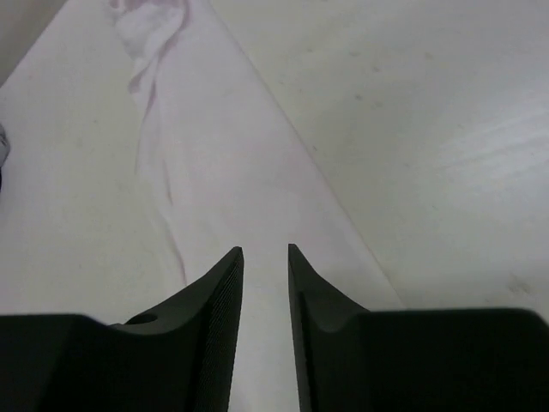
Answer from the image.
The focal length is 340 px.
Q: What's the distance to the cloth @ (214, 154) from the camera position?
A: 28.4 cm
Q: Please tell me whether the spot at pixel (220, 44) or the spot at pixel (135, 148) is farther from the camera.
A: the spot at pixel (135, 148)
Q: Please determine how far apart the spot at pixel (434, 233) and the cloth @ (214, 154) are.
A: 18.0 cm
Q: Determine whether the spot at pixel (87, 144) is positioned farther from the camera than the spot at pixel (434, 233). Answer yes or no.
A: yes
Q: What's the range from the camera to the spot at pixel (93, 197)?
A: 38.5 cm
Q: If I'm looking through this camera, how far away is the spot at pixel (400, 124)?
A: 20.2 cm
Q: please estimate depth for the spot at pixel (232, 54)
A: 27.8 cm
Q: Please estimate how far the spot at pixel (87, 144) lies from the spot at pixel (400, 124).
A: 35.7 cm
